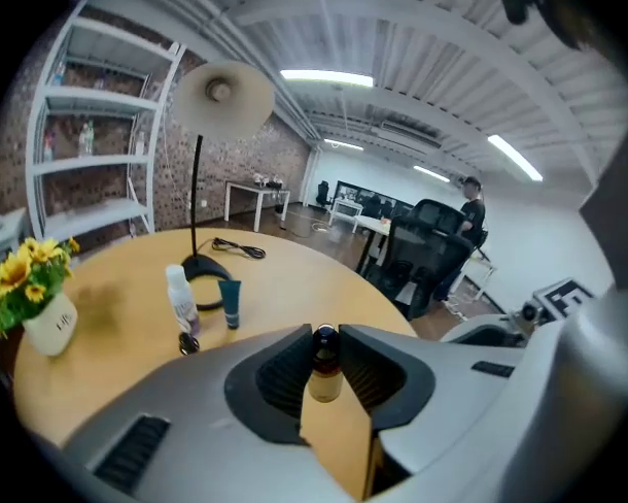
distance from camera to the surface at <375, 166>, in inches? 178.9
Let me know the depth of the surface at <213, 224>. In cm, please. 244.4
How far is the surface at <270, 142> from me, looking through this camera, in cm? 312.8
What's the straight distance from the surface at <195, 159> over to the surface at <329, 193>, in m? 5.302
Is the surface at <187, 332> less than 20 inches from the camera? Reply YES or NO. YES
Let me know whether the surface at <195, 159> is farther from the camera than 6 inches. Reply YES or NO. YES
